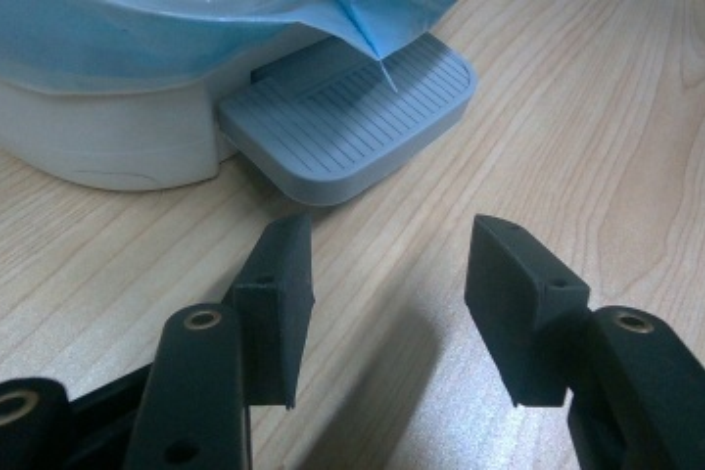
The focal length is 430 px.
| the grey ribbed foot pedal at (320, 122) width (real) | 4 cm |
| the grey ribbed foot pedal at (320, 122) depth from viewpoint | 10 cm |
